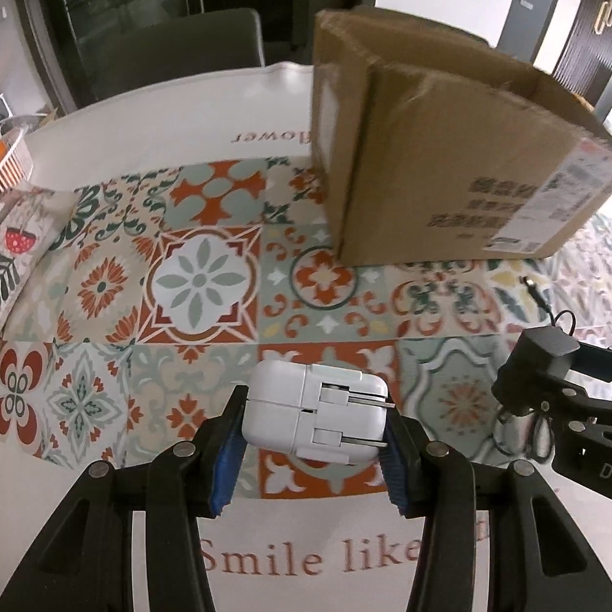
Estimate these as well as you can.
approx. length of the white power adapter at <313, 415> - 4 centimeters
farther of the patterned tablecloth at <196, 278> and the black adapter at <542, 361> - the patterned tablecloth
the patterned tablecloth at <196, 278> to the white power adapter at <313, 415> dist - 17 centimeters
